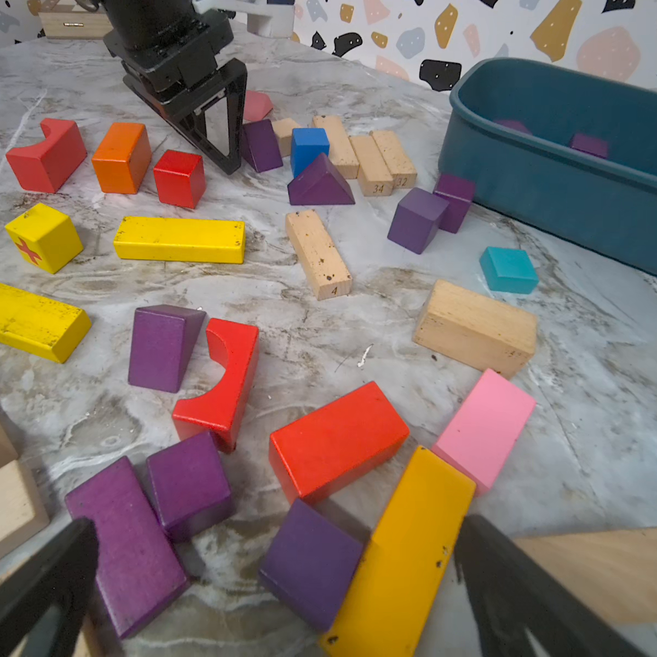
Prompt: If this photo were printed on thin paper and held up to a light, would the purple bar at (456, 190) look to the right or left of the purple brick at (310, 562) when seen from the front? Return JSON.
Response: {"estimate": "right"}

Prompt: After mirroring the image left-to-right, which would appear higher, the purple brick at (310, 562) or the purple bar? Return JSON.
Response: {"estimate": "the purple bar"}

Prompt: If the two vertical halves of the frame changed places, would the purple bar be found to the left of the centre line? Return JSON.
Response: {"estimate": "yes"}

Prompt: Counting pixel columns from the left edge, does the purple brick at (310, 562) sit in a lower-numbered column than the purple block at (142, 580)? Return JSON.
Response: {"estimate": "no"}

Prompt: To centre the purple block at (142, 580) in the frame, would a right or left pan of the camera help? Return JSON.
Response: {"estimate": "left"}

Prompt: Suppose one were moved onto the camera's line of sight to the other, both keeping their distances. Which of the purple brick at (310, 562) or the purple bar would do the blocking? Return JSON.
Response: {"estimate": "the purple brick"}

